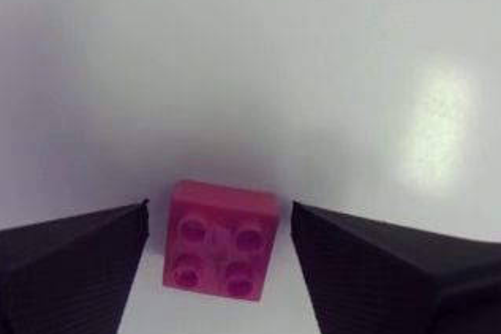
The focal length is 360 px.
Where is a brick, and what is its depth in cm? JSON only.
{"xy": [225, 241], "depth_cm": 9.9}
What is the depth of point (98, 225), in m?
0.076
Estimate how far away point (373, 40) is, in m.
0.109
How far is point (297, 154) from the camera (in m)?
0.115
